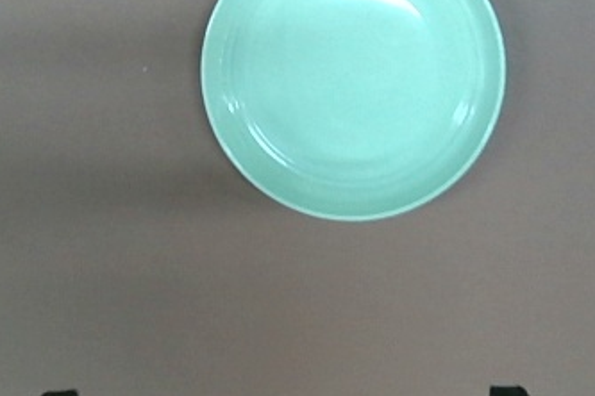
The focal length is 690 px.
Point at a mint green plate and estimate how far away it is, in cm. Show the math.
Pixel: (352, 70)
Endpoints: (201, 71), (506, 71)
Apparent size = 506 − 201 = 305 px
Physical size ≈ 19.9 cm
Depth = focal length × physical size / apparent size = 690 × 19.9 / 305 = 45.0 cm
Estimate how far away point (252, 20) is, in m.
0.462
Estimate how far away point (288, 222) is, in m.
0.505
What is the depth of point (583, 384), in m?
0.531
